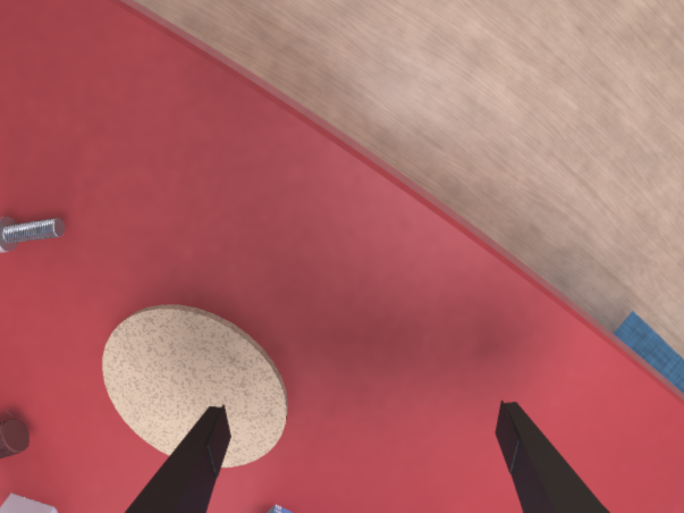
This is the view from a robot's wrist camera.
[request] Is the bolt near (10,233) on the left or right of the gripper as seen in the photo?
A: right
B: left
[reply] B: left
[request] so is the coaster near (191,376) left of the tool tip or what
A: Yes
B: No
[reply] A: Yes
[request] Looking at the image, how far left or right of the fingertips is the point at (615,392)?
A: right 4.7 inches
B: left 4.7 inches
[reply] A: right 4.7 inches
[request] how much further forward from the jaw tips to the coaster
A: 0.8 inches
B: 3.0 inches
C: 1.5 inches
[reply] C: 1.5 inches
